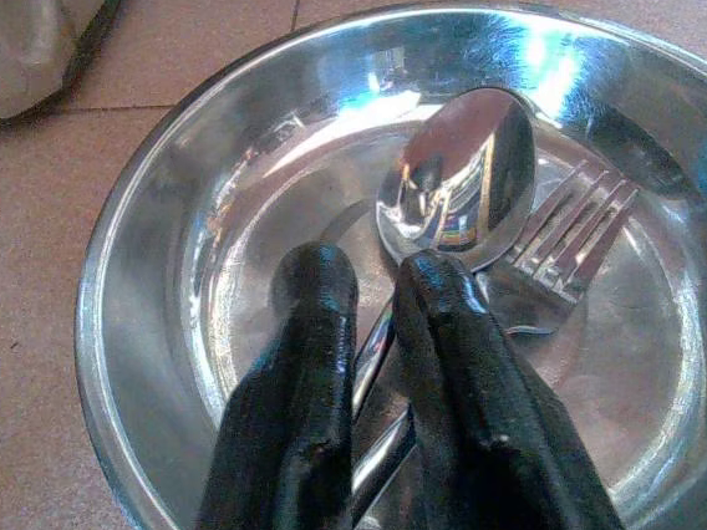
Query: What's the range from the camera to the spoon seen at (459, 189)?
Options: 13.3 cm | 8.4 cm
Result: 13.3 cm
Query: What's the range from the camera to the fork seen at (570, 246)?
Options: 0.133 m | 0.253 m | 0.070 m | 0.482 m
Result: 0.133 m
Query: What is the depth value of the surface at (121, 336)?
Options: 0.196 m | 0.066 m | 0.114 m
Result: 0.114 m
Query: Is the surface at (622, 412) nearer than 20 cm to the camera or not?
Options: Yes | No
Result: Yes
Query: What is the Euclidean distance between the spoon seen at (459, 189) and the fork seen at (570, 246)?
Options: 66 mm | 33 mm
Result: 33 mm
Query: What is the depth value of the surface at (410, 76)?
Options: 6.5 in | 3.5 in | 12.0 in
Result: 6.5 in
